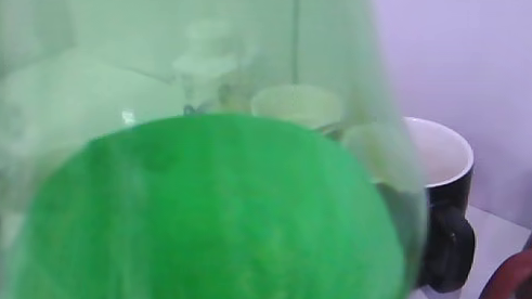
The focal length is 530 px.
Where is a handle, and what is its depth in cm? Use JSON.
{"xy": [455, 233], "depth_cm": 29.9}
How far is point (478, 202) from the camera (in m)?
0.423
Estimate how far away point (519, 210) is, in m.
0.398
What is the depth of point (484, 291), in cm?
30.8
